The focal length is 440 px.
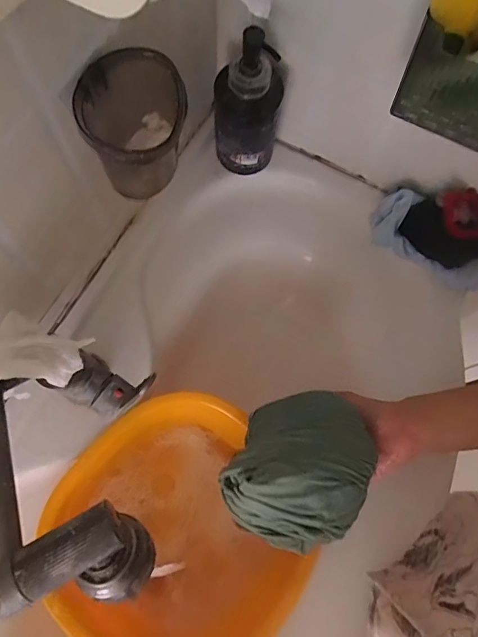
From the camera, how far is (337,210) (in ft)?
1.975

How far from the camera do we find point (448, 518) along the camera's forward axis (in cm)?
47.1

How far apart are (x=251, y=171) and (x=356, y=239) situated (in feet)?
0.564

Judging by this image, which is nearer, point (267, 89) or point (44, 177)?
point (44, 177)

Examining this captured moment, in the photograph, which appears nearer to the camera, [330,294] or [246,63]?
[246,63]

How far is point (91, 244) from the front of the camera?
500 mm

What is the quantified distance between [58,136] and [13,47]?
0.082 metres

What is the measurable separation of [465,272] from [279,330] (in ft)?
0.938

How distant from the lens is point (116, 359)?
711 millimetres

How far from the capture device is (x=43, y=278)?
0.450 metres

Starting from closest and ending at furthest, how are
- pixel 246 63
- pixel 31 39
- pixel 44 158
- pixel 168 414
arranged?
pixel 31 39 → pixel 44 158 → pixel 246 63 → pixel 168 414

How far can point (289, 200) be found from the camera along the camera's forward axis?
61.5 cm

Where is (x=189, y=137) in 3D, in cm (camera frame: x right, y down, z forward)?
(-6.7, -24.3, 59.2)

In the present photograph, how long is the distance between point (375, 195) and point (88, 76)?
1.276 feet

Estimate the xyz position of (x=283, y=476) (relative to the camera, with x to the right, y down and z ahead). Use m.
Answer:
(0.039, 0.141, 0.393)

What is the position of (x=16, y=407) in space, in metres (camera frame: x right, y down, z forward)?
(-0.245, 0.098, 0.486)

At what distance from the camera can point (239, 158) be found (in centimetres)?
58.0

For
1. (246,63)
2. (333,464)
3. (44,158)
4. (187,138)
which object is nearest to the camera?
(44,158)

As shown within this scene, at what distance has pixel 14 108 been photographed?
0.312m

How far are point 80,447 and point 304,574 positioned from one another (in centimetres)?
30.4

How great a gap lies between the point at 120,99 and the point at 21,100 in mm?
119

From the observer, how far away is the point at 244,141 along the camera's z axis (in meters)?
0.536

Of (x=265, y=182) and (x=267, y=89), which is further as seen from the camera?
(x=265, y=182)
